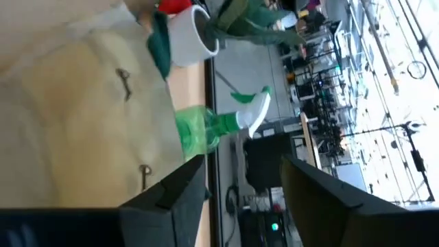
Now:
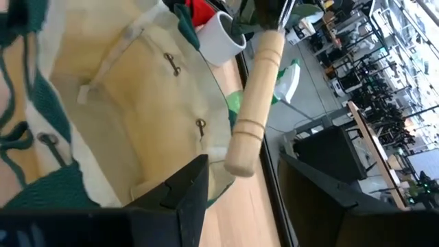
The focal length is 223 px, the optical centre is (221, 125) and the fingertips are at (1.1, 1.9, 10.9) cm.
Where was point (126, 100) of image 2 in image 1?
[53, 111]
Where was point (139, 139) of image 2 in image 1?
[61, 167]
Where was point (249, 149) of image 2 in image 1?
out of view
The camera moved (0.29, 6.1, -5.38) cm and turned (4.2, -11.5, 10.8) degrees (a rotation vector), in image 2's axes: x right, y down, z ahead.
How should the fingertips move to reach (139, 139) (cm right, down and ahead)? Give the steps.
In image 1: (61, 167)
Lens distortion: small
Corrected for the turn = (61, 167) rotated by (-4.2, 11.5, -10.8) degrees = (129, 202)
Shift in y = 202 - 139 = 63 px
Pixels from centre = 202 - 125 = 77 px
Depth = (focal length * move down - pixels from centre * move ahead) / shift = (223 * 6.1 - 77 * (-5.38)) / 63 = (1360.3 - (-414.26)) / 63 = 1774.56 / 63 = 28.2 cm
Right of the camera = (x - centre x) * depth / focal length = (139 - 221) * 28.2 / 223 = -10.4 cm
Down from the camera = (y - centre y) * depth / focal length = (139 - 125) * 28.2 / 223 = 1.8 cm
Offset = (right, down, depth) - fingertips = (-10.4, 1.8, 28.2) - (1.1, 1.9, 10.9) = (-11.5, -0.1, 17.3) cm
Between the fingers? no
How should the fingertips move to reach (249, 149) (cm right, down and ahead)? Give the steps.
In image 1: out of view, so can't triangulate
Depth ~ 11.1 cm
Right of the camera = (x - centre x) * depth / focal length = (249 - 221) * 11.1 / 223 = 1.4 cm
Down from the camera = (y - centre y) * depth / focal length = (149 - 125) * 11.1 / 223 = 1.2 cm
Offset = (right, down, depth) - fingertips = (1.4, 1.2, 11.1) - (1.1, 1.9, 10.9) = (0.3, -0.7, 0.2) cm
Between the fingers? yes
